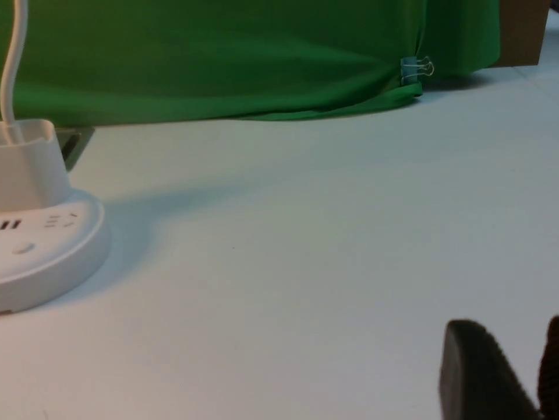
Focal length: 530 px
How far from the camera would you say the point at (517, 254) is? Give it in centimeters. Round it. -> 42 centimetres
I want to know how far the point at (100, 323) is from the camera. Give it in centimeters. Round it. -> 38 centimetres
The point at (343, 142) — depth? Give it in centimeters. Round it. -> 63 centimetres
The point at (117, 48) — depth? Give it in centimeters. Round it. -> 65 centimetres
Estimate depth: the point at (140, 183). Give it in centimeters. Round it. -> 57 centimetres
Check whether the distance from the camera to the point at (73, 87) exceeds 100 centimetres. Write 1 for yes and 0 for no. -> 0
